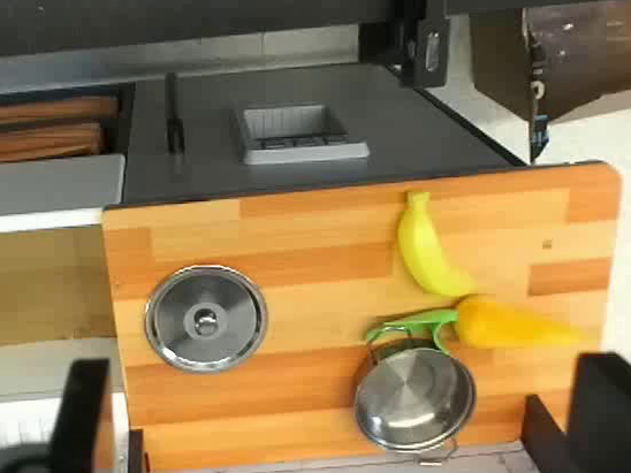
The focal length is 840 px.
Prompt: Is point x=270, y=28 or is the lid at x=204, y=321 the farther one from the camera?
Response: The lid at x=204, y=321 is the farther one.

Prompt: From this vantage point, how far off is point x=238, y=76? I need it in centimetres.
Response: 116.4 cm.

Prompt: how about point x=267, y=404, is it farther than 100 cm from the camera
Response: No

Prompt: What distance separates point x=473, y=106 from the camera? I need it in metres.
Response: 1.255 m from the camera.

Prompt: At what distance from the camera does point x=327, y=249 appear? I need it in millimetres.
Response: I'd say 668 mm.

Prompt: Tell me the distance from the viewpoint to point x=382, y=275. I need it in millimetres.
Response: 683 mm.

